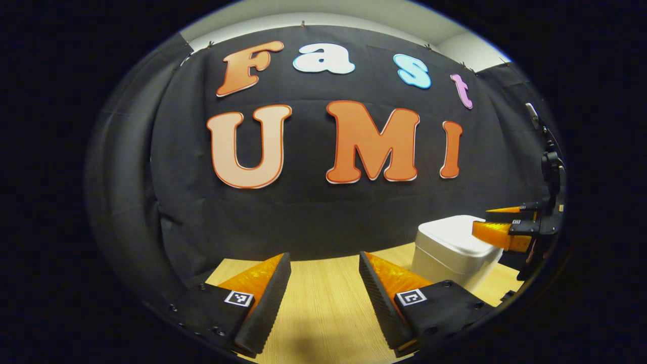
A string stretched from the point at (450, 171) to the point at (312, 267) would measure 0.779m.
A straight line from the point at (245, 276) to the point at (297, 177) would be 0.431m long.
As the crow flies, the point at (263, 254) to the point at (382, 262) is 0.582m.
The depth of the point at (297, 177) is 0.506m.
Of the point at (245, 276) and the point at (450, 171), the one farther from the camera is the point at (450, 171).
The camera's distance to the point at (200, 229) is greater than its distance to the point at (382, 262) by 0.363m.
